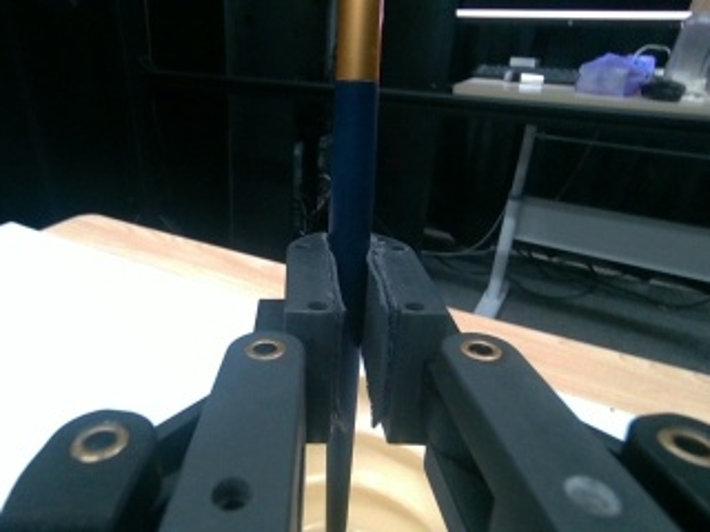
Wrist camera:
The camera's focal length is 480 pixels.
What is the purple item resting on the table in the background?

It appears to be a crumpled plastic bag.

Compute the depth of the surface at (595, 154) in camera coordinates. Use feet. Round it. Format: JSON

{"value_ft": 5}

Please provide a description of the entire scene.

A black two-fingered gripper holds a slender, dark blue, upright object with a gold-coloured section above a round, cream-coloured item. A light wooden table with a white surface on it lies beyond the gripper. In the dark background, another table with a pale metal leg holds assorted items, and cables lie on the floor beneath it.

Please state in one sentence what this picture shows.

The picture shows a black robotic gripper grasping a thin blue and gold object upright over a table in a dimly lit room.

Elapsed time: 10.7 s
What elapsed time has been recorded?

10.7 seconds

